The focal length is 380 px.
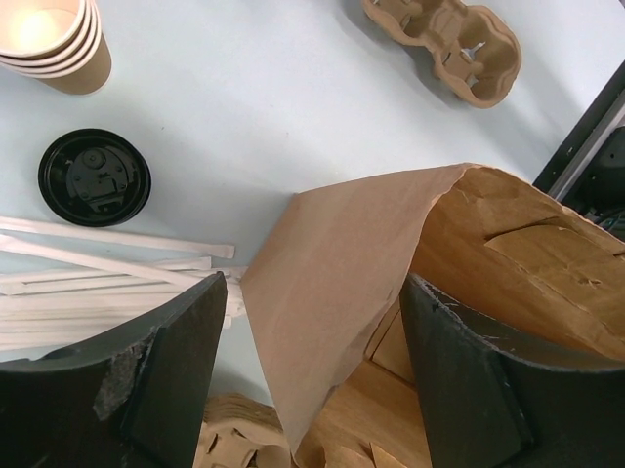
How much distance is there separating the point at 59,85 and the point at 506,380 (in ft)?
1.318

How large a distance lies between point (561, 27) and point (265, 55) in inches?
16.20

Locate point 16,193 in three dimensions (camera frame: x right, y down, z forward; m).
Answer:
(-0.288, -0.042, 0.362)

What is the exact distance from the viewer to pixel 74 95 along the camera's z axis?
36.9 centimetres

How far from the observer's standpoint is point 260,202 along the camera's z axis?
0.423 meters

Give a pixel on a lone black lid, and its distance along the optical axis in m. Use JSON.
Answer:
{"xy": [94, 177], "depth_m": 0.362}

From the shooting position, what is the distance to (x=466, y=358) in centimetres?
8.5

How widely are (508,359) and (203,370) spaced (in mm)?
90

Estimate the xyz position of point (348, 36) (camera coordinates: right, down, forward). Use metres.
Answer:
(0.037, -0.232, 0.438)

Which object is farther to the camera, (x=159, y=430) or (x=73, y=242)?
(x=73, y=242)

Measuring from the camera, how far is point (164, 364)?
90mm

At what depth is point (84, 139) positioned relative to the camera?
34.7 cm

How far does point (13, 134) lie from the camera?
1.178ft

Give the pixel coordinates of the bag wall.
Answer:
(332, 264)

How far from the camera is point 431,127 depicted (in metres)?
0.472

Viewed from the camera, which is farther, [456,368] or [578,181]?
[578,181]

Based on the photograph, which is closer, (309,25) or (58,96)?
(58,96)

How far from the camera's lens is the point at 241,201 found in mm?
417

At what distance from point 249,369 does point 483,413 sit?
0.386 meters
